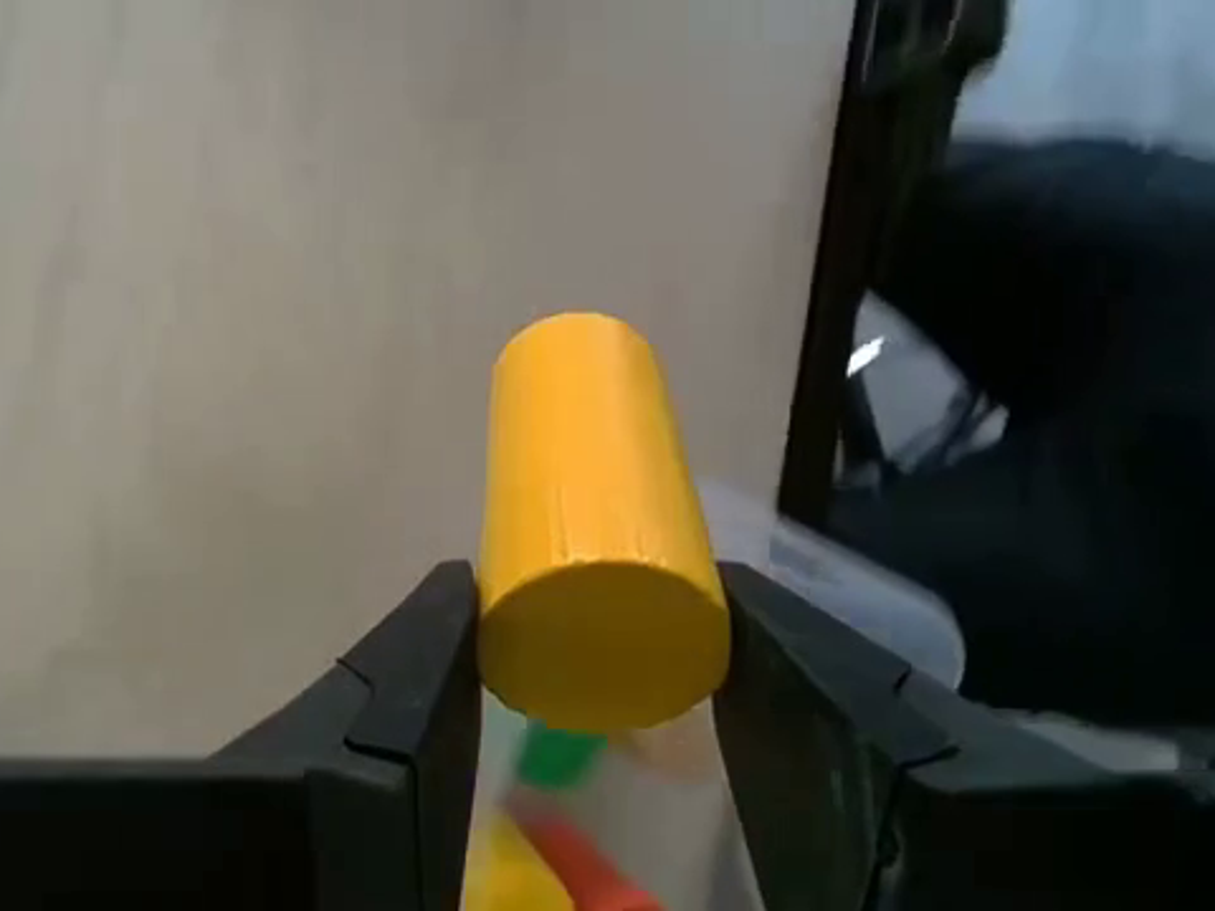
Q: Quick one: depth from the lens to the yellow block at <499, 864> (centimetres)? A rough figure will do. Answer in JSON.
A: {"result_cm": 22}
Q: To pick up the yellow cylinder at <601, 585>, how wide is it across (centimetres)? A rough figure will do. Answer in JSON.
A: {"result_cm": 3}
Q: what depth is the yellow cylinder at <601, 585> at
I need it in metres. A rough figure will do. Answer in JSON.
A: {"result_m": 0.09}
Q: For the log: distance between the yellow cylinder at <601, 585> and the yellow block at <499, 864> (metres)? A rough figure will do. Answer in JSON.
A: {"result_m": 0.17}
